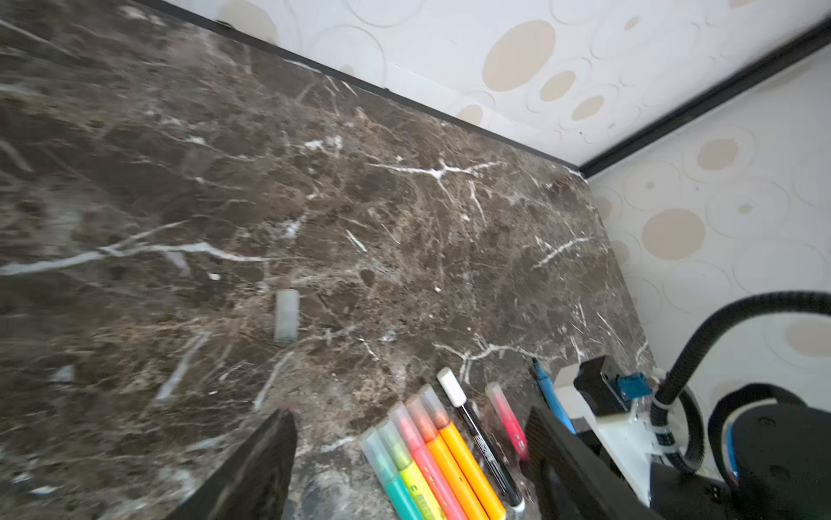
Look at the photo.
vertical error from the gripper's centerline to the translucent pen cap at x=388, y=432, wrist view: Down 0.132 metres.
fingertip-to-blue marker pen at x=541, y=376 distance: 0.326 metres.
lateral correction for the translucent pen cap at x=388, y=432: Left.
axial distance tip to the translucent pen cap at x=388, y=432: 0.087 metres.
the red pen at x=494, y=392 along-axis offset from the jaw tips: 0.160 metres.
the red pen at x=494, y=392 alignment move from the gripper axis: Right 0.091 metres, down 0.177 metres.
